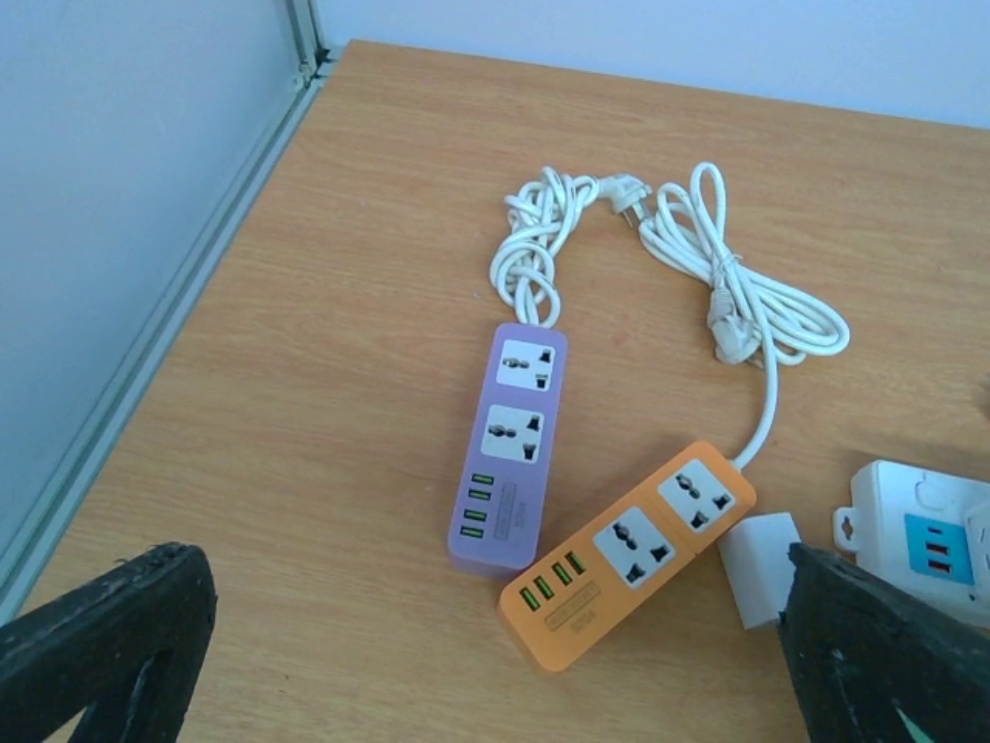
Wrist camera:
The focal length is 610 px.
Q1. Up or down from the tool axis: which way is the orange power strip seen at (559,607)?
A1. Down

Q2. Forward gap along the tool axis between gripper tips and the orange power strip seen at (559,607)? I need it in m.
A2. 0.156m

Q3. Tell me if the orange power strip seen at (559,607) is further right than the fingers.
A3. Yes

